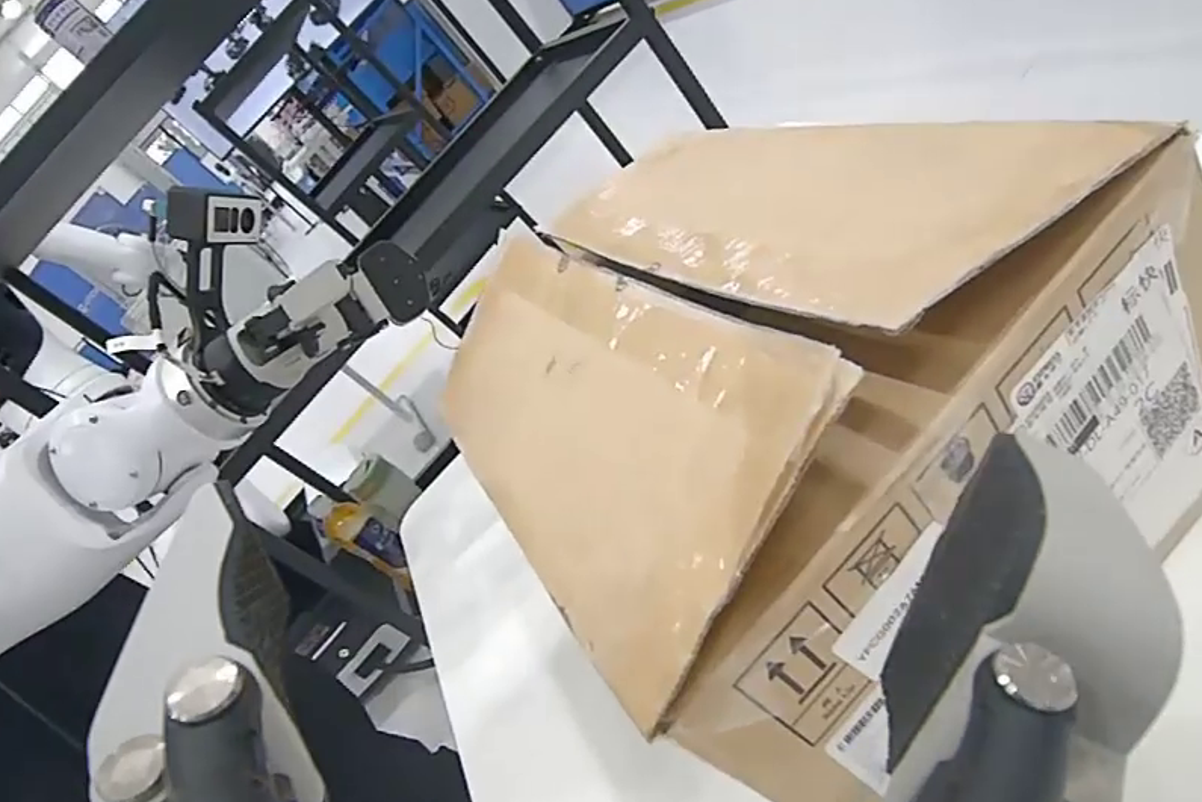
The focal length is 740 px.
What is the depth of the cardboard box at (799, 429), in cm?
24.2
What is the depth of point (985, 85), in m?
1.586
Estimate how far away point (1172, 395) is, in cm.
25.1
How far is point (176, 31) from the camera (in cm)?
69.3
